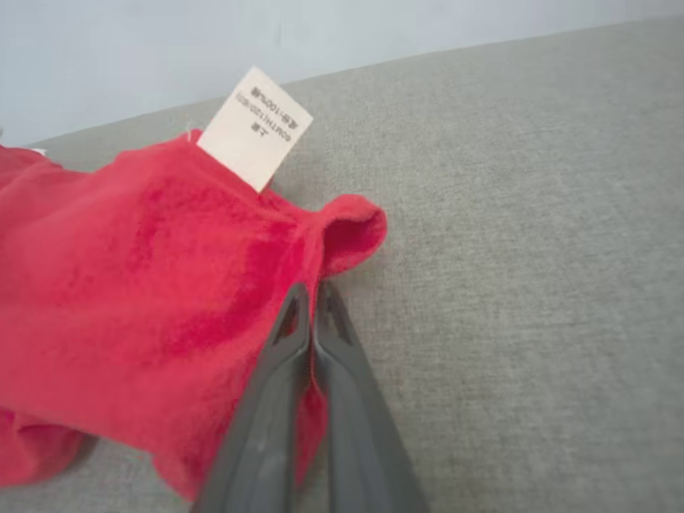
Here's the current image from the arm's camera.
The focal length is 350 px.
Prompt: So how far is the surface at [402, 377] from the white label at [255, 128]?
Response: Approximately 10.0 cm

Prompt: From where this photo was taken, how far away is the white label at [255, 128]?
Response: Approximately 13.0 cm

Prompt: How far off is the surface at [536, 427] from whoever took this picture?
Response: Approximately 8.1 cm

